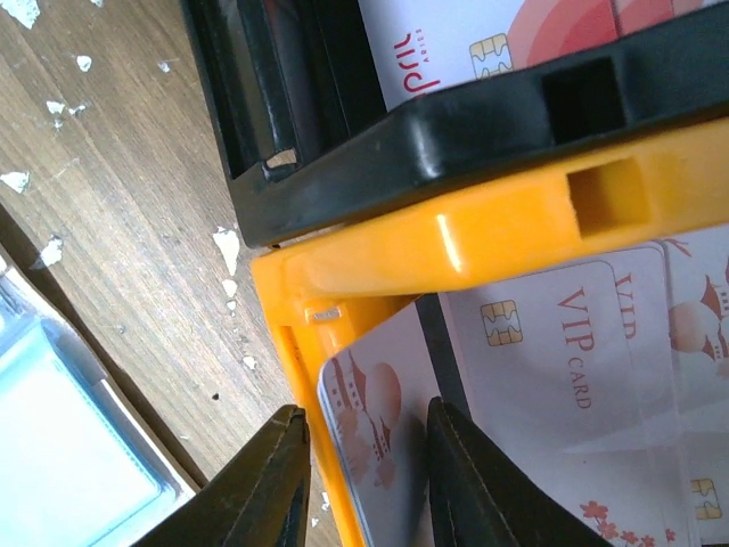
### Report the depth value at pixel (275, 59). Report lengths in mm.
80mm

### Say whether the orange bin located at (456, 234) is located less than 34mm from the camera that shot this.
no

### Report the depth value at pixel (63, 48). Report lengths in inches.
5.1in

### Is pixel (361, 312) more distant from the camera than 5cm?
yes

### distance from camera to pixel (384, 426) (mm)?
80mm

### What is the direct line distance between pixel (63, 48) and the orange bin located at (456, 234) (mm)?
142mm

